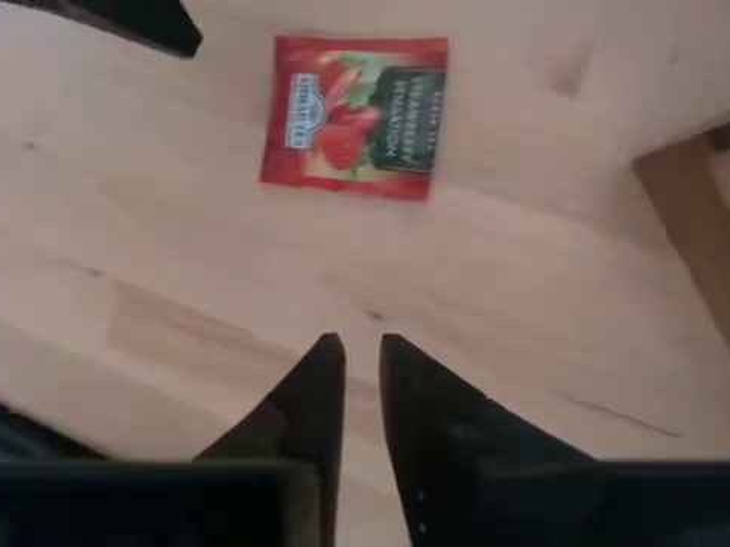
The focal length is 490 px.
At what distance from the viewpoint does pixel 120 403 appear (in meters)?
0.246

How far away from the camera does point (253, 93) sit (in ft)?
0.726

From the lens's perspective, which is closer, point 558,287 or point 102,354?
point 558,287

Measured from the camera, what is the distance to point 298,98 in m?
0.218

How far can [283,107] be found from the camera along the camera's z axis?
21.9 cm

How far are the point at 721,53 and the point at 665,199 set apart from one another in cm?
5.6

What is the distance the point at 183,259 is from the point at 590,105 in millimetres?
190

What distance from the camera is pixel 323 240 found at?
0.222 m

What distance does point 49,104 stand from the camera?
0.782ft

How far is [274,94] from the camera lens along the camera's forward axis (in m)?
0.220

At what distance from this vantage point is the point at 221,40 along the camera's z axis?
222 millimetres

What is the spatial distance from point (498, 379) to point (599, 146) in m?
0.102

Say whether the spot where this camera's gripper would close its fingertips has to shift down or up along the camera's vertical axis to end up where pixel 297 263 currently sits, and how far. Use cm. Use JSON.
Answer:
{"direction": "up", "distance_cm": 2.3}

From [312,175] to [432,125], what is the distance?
56 millimetres

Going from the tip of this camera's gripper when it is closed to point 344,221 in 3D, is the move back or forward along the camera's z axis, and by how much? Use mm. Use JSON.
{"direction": "forward", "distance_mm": 110}

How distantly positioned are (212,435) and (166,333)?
0.056m

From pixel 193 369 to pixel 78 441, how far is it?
0.084 meters

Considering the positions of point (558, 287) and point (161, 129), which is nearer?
point (558, 287)

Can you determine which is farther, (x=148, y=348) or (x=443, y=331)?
(x=148, y=348)

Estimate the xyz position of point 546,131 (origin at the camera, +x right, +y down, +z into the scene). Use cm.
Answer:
(7.2, -5.7, 20.3)

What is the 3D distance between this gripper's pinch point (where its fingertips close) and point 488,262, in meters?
0.116

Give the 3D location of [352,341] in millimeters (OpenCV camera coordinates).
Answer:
(-6, 31, 224)

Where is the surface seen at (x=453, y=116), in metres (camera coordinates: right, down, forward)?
(0.036, -0.066, 0.209)

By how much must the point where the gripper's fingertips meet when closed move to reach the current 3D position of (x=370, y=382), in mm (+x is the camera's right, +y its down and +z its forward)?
(1, 31, 114)

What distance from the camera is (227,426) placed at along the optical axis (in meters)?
0.238
